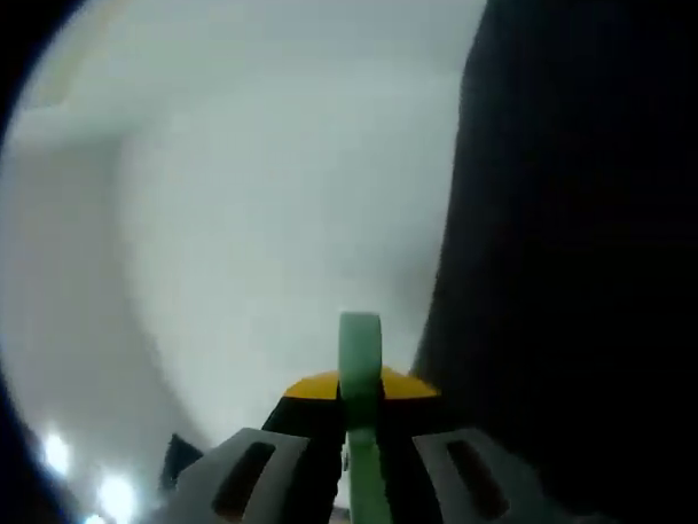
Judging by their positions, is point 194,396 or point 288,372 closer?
point 288,372

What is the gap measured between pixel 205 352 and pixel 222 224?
0.67 meters

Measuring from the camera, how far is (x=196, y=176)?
0.67 m

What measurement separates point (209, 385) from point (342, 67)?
60.14 inches

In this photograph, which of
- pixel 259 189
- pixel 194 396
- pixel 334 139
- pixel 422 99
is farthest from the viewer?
pixel 194 396

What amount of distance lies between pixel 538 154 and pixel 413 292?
0.52 meters

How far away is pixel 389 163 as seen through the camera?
51.8 cm

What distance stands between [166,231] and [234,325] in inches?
18.93

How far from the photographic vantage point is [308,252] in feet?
2.11

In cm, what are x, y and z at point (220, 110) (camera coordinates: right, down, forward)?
(-40.3, -46.6, 56.8)

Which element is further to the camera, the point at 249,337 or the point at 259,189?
the point at 249,337

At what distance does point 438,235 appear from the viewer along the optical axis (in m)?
0.54

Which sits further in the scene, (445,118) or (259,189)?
(259,189)

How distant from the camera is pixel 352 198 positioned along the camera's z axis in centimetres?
56.8

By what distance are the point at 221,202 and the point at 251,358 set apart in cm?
59.5

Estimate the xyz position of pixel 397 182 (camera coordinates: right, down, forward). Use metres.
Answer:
(0.109, -0.182, 0.529)

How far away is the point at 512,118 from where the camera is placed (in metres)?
0.14

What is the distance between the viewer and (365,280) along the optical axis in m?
0.63

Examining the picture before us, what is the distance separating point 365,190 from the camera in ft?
1.82

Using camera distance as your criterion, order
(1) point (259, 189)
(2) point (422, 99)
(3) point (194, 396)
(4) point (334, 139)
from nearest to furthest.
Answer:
(2) point (422, 99) < (4) point (334, 139) < (1) point (259, 189) < (3) point (194, 396)

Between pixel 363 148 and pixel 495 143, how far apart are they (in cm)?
37.4

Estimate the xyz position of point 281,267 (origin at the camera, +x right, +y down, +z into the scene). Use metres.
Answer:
(-0.195, 0.016, 0.682)

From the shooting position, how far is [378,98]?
469 mm
